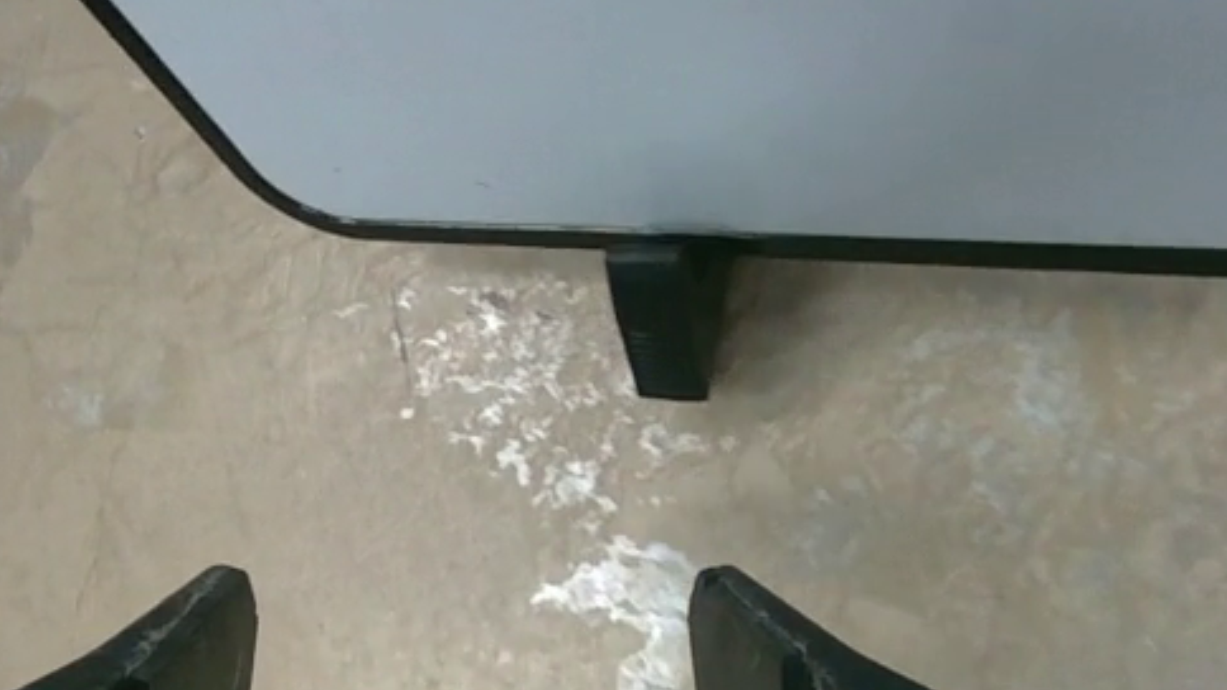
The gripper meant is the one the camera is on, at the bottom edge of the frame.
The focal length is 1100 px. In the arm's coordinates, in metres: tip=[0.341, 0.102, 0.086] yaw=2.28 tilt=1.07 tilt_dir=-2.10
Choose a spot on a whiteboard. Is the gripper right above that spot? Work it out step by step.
Whiteboard: at (1035, 46)
Going straight down, the gripper lands at: (665, 666)
Error right in the image ≈ 0.075 m
Error up in the image ≈ 0.072 m
Image right, in the arm's axes = (cos(yaw), sin(yaw)) = (cos(2.28), sin(2.28)) = (-0.651, 0.759)
Image up, in the arm's axes = (-sin(yaw), cos(yaw)) = (-0.759, -0.651)
Move = error right × image right + error up × image up = 0.075 × (-0.651, 0.759) + 0.072 × (-0.759, -0.651) = (-0.103, 0.010) m
Goal = tip + move = (0.341, 0.102) + (-0.103, 0.010) = (0.238, 0.112) m
Distance to move = √((-0.103)² + 0.010²) = 0.103 m
Lined up (within 0.02 m)? 0.103 ≥ 0.02, so no
